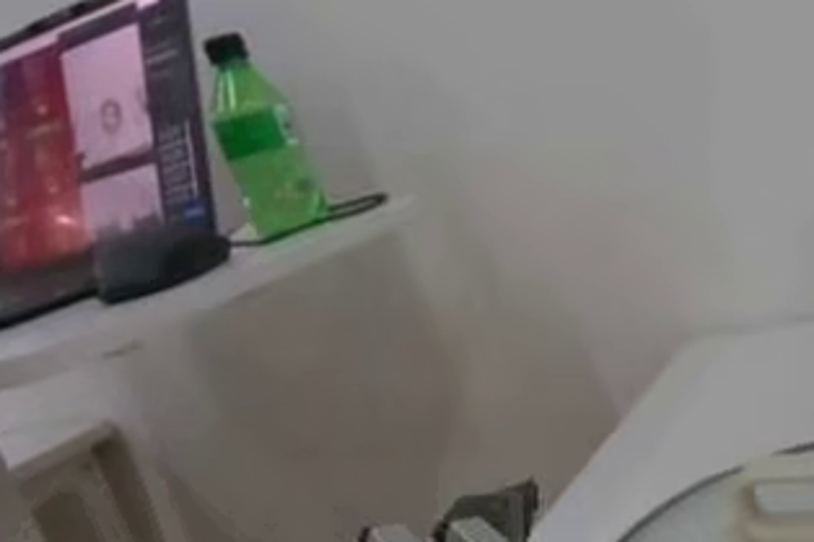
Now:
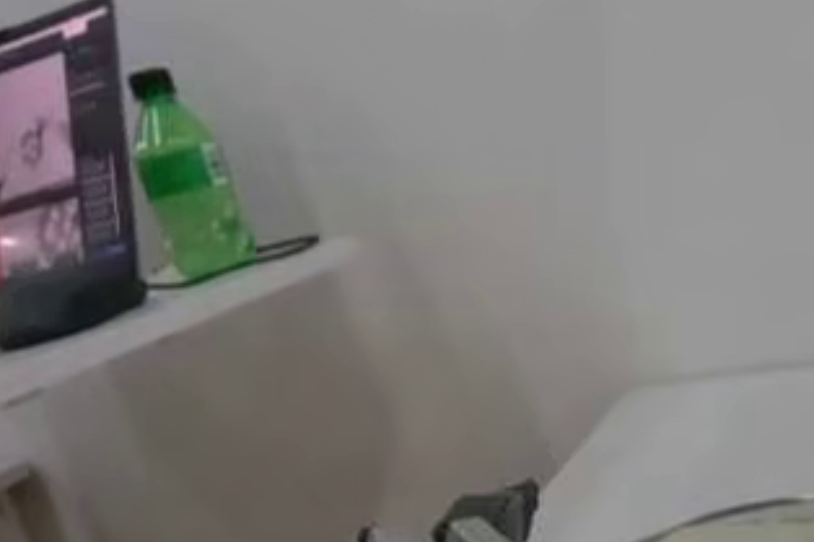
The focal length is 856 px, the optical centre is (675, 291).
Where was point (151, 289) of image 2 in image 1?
[233, 246]
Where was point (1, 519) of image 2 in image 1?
[88, 476]
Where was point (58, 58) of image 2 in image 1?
[133, 28]
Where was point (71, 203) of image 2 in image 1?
[149, 169]
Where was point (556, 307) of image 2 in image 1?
[614, 261]
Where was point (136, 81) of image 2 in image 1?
[210, 47]
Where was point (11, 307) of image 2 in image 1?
[109, 263]
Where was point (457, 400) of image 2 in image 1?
[519, 354]
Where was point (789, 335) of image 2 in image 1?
out of view
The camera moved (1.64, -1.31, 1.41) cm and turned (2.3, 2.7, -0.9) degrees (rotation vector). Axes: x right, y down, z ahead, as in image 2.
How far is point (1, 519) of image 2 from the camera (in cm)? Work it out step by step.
Match in image 1: (88, 476)
Lens distortion: too large to triangulate
Depth by eye: about 122.3 cm
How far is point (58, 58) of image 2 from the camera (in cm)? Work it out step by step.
Match in image 1: (133, 28)
Lens distortion: too large to triangulate
Depth by eye: about 77.8 cm
